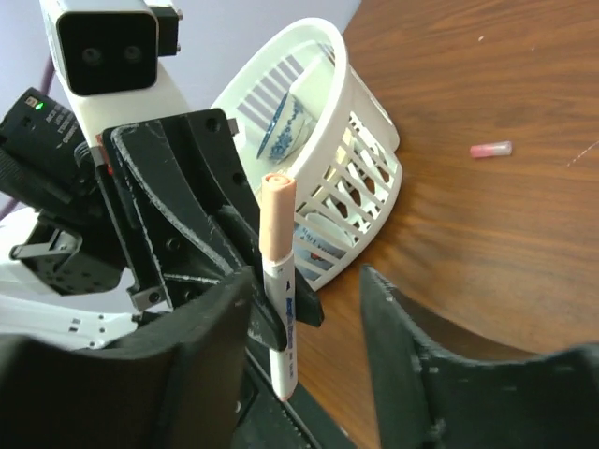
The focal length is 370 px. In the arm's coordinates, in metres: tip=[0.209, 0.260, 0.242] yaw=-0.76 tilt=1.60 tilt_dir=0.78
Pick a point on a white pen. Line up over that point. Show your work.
White pen: at (277, 210)
Going straight down, the gripper lands at: (303, 274)
Offset right in the picture ≈ 0.018 m (measured parallel to the ground, though from here the point appears left of the landing spot)
Offset up in the picture ≈ 0.001 m
Picture right, in the arm's axes = (cos(yaw), sin(yaw)) = (cos(-0.76), sin(-0.76)) = (0.725, -0.689)
Picture up, in the arm's axes = (-sin(yaw), cos(yaw)) = (0.689, 0.725)
Move = offset right × picture right + offset up × picture up = 0.018 × (0.725, -0.689) + 0.001 × (0.689, 0.725) = (0.014, -0.012) m
New position = tip + move = (0.209, 0.260) + (0.014, -0.012) = (0.223, 0.248) m
Length of the move = √(0.014² + (-0.012)²) = 0.018 m
Lined up before moving (within 0.02 m)? 0.018 < 0.02, so yes
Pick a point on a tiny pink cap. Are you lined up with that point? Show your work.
Tiny pink cap: at (500, 149)
Going straight down, the gripper lands at: (303, 274)
Offset right in the picture ≈ 0.071 m
Offset up in the picture ≈ 0.223 m
Picture right, in the arm's axes = (cos(yaw), sin(yaw)) = (cos(-0.76), sin(-0.76)) = (0.725, -0.689)
Picture up, in the arm's axes = (-sin(yaw), cos(yaw)) = (0.689, 0.725)
Move = offset right × picture right + offset up × picture up = 0.071 × (0.725, -0.689) + 0.223 × (0.689, 0.725) = (0.205, 0.113) m
New position = tip + move = (0.209, 0.260) + (0.205, 0.113) = (0.414, 0.373) m
Length of the move = √(0.205² + 0.113²) = 0.234 m
Lined up (within 0.02 m)? 0.234 ≥ 0.02, so no
